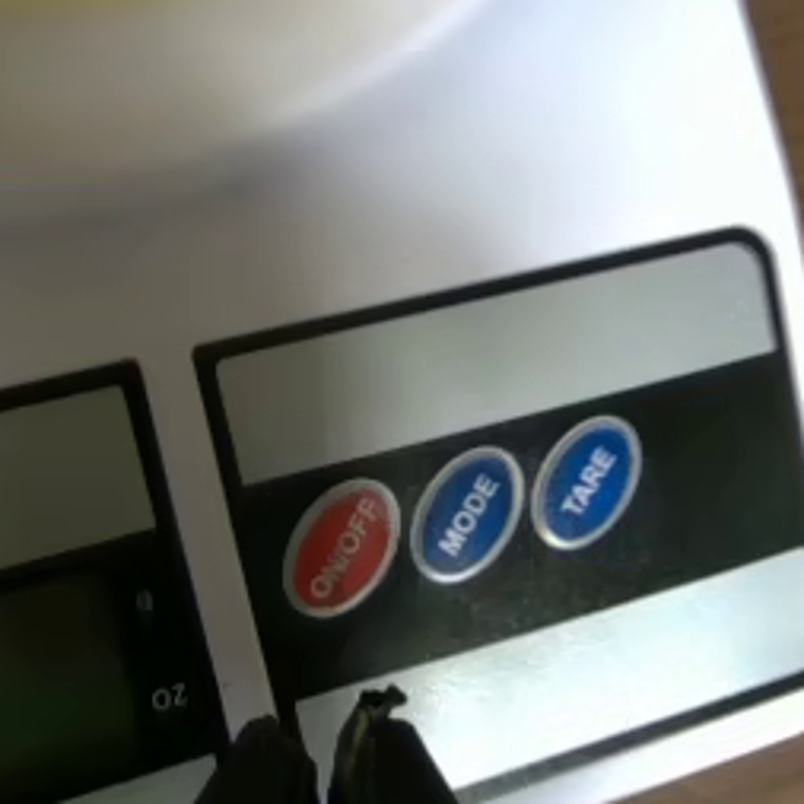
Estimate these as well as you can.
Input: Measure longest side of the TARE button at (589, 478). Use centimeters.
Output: Approx. 1.6cm
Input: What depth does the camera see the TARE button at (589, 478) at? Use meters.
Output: Approx. 0.116m
